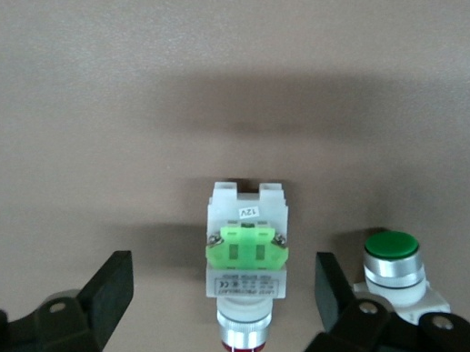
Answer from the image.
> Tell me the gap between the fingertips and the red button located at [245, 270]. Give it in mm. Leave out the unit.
11
